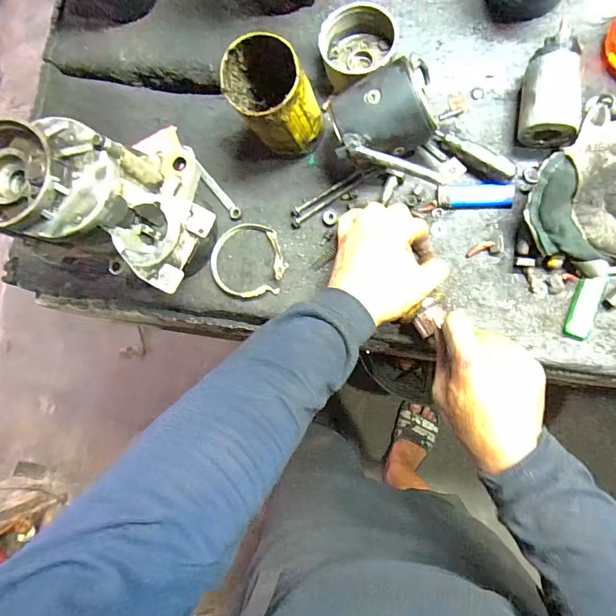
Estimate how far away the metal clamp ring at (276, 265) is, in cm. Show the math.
Opposite edges: (209, 263), (287, 264)
True size ≈ 8.9 cm
Apparent size = √((287 − 209)² + (264 − 263)²) = 78 px
Focal length ≈ 410 px
Distance from the camera = focal length × true size ÷ apparent size = 410 × 8.9 ÷ 78 = 46.8 cm
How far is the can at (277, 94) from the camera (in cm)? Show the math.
Opposite edges: (241, 35), (301, 156)
True size ≈ 14.2 cm
Apparent size = √((301 − 241)² + (156 − 35)²) = 135 px
Distance from the camera = focal length × true size ÷ apparent size = 410 × 14.2 ÷ 135 = 43.1 cm
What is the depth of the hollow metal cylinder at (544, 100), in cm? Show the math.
Opposite edges: (550, 39), (539, 148)
True size ≈ 11.3 cm
Apparent size = √((550 − 539)² + (148 − 39)²) = 110 px
Distance from the camera = focal length × true size ÷ apparent size = 410 × 11.3 ÷ 110 = 42.1 cm
